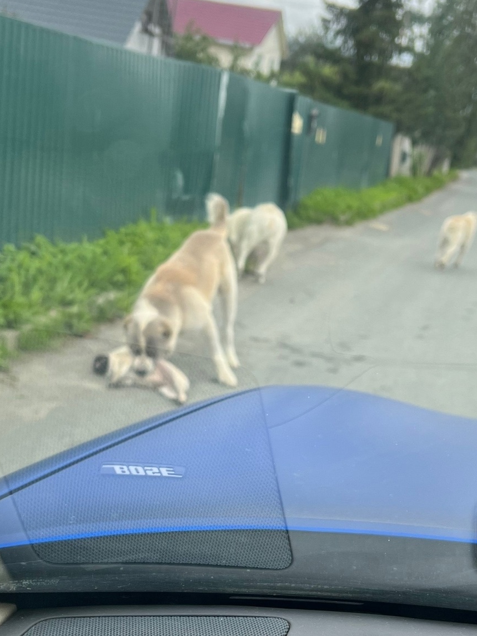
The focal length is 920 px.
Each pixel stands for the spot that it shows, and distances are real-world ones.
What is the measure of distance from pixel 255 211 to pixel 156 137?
164 centimetres

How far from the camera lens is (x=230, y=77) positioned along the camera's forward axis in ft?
48.0

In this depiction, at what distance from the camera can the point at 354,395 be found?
3557 millimetres

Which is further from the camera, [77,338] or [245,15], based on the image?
[245,15]

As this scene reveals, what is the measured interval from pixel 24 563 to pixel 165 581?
1.20 feet

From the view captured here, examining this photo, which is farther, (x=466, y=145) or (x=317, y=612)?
(x=466, y=145)

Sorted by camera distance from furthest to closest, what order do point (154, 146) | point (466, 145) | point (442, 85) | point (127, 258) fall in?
point (466, 145), point (442, 85), point (154, 146), point (127, 258)

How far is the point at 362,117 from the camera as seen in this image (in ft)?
85.6

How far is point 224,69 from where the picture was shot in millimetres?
14893

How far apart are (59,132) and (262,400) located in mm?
7098

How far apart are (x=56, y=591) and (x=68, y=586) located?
0.11 feet

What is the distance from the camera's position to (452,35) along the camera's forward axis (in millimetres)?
11149

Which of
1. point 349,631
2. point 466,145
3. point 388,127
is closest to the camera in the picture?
point 349,631

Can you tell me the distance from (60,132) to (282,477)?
7788 millimetres

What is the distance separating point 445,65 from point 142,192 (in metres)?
4.45

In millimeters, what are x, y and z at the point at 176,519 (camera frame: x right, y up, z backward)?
(-161, -523, -2344)

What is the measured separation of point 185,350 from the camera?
758 cm

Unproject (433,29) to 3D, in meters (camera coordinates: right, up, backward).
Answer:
(2.65, 3.87, -12.90)

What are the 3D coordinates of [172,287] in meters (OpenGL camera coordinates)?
(-0.51, 0.23, -7.15)

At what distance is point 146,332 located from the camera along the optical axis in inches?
265

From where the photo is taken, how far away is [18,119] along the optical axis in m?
8.92

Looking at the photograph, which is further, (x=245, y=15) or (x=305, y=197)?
(x=245, y=15)

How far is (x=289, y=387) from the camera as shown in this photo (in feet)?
11.8
